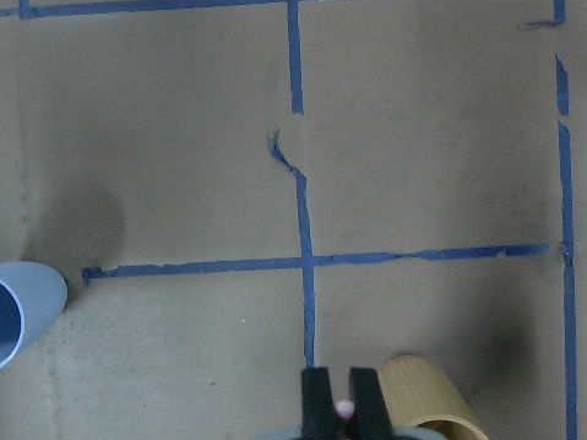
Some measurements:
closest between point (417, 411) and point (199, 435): Point (417, 411)
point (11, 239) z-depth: 53 cm
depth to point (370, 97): 50 cm
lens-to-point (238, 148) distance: 51 cm
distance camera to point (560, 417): 53 cm
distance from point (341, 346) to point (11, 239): 32 cm
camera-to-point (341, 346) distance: 53 cm
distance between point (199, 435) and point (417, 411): 23 cm
